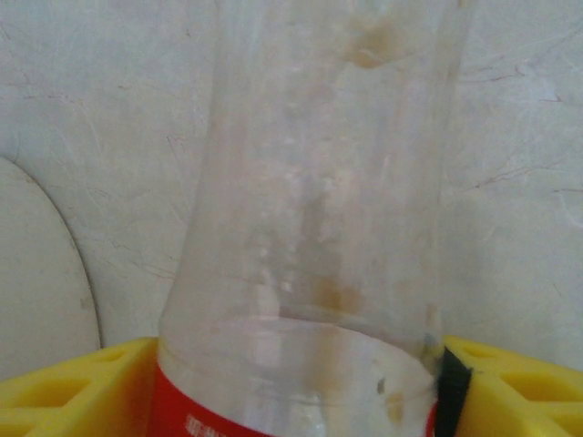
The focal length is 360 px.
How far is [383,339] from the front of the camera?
10.3 cm

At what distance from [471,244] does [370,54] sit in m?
0.066

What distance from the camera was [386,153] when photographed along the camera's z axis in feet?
0.357

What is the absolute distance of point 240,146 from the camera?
0.417 feet

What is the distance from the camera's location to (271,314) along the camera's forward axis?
11.1 centimetres

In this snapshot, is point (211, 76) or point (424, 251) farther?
point (211, 76)

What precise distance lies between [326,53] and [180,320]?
4.15 inches

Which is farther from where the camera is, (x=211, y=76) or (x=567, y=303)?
(x=211, y=76)

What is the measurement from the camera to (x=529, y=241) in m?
0.094

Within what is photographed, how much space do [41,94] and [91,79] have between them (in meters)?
0.032

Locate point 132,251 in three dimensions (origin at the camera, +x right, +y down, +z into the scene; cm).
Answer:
(-6.2, 1.3, 14.3)

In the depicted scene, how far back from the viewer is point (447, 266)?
0.101m

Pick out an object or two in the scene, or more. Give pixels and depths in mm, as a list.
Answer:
- red-labelled bottle (310,228): 112 mm

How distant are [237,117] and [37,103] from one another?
0.359ft

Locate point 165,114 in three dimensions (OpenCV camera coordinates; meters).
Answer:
(-0.048, -0.041, 0.140)

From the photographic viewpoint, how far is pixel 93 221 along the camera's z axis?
0.497 feet

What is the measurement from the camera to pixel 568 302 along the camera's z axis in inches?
3.57
